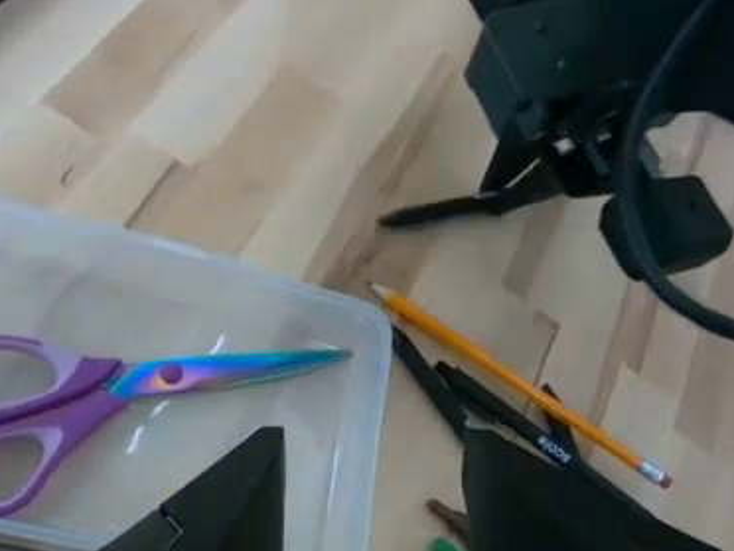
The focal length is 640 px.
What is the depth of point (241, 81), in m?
0.37
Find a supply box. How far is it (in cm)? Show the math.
Position in the image: (332, 447)
Edges: (64, 549), (130, 230)
Span in pixels = √((130 - 64)² + (549 - 230)²) = 326 px
Real span ≈ 15.2 cm
Depth = focal length × real span / span in pixels = 640 × 15.2 / 326 = 29.8 cm
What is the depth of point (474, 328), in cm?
35.6
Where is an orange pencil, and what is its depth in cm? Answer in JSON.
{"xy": [519, 386], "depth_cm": 34.0}
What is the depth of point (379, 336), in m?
0.34
